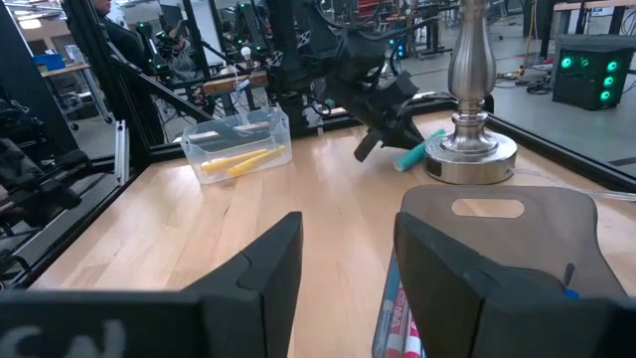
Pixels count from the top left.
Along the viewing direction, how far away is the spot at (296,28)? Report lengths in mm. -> 548mm.
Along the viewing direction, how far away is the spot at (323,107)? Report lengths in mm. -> 725mm.
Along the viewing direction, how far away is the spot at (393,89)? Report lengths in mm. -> 505mm.
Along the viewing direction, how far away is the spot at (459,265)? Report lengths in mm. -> 70mm.
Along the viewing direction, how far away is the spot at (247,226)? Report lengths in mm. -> 429mm.
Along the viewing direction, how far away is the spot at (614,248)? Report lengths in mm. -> 283mm.
